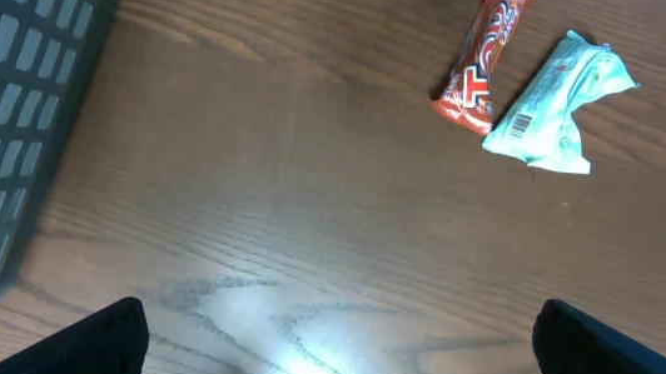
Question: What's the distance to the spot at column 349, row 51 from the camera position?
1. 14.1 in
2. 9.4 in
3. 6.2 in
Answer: 1. 14.1 in

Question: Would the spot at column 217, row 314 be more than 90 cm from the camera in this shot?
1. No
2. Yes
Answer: 1. No

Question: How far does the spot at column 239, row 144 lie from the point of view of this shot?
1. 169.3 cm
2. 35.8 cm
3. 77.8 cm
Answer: 2. 35.8 cm

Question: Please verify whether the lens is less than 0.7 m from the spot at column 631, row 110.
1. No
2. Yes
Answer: 2. Yes

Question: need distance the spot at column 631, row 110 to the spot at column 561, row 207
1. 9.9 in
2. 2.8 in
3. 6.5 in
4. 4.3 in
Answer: 4. 4.3 in

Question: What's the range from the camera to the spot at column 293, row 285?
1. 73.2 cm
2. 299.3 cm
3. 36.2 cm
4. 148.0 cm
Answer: 3. 36.2 cm

